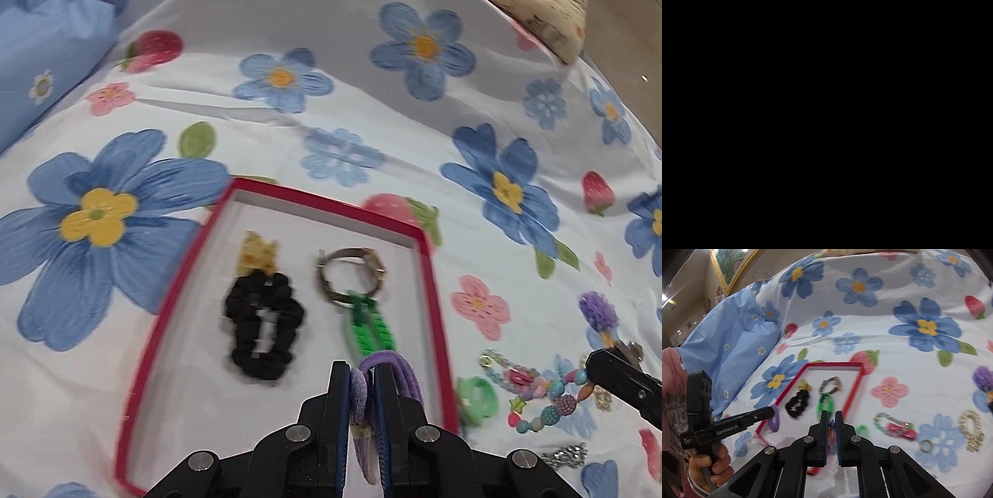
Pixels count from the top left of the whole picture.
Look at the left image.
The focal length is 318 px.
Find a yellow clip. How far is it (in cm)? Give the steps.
Position in the image: (258, 254)
Edge pixels: (238, 253), (277, 255)
Apparent size = sqrt((277 - 238)^2 + (255 - 253)^2) = 39 px
Physical size: about 3.1 cm
Depth = focal length * physical size / apparent size = 318 * 3.1 / 39 = 25.3 cm
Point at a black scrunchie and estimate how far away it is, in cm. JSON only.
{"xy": [264, 329], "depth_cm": 22.0}
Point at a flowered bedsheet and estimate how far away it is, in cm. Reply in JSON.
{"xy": [324, 123], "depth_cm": 39.9}
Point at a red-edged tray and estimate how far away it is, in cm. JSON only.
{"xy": [429, 272], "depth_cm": 30.3}
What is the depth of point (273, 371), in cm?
20.5
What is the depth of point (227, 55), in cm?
35.9
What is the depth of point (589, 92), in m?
0.437
